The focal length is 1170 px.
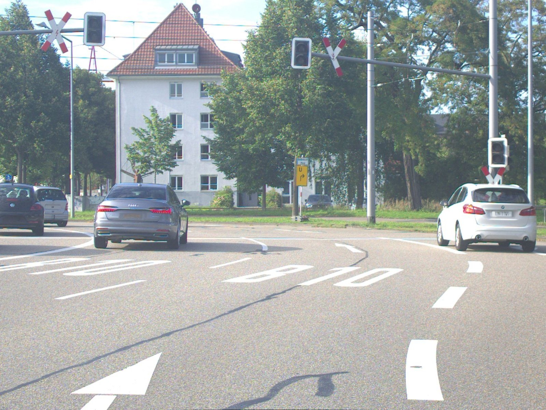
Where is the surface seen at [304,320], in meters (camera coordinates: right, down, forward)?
(0.35, 1.26, 12.89)

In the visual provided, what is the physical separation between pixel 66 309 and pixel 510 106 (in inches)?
2279

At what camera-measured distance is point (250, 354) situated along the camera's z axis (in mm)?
10292

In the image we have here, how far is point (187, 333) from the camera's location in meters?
11.8

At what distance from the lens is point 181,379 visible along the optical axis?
8.99 meters

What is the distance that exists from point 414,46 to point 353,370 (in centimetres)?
4850

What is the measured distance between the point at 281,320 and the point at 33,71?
5654 cm

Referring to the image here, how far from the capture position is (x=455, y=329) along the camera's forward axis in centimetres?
1218

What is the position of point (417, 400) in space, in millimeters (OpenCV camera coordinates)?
(1029, 1382, 8333)

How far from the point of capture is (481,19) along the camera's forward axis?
184ft

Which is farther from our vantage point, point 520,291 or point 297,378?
point 520,291

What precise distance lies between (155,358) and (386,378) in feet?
6.87

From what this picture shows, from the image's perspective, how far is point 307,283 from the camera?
57.3 feet

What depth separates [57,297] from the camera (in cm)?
1492

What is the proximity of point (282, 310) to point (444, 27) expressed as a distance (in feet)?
141

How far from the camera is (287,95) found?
50.9 meters

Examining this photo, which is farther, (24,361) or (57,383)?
(24,361)

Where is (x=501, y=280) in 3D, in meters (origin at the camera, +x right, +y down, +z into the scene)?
(3.63, 1.19, 18.63)

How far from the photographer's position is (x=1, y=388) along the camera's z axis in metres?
8.47

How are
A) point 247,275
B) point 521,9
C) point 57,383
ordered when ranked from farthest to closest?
1. point 521,9
2. point 247,275
3. point 57,383

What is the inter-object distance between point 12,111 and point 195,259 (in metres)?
43.6

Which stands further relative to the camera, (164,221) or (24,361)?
(164,221)

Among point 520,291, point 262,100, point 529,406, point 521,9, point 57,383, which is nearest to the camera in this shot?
point 529,406
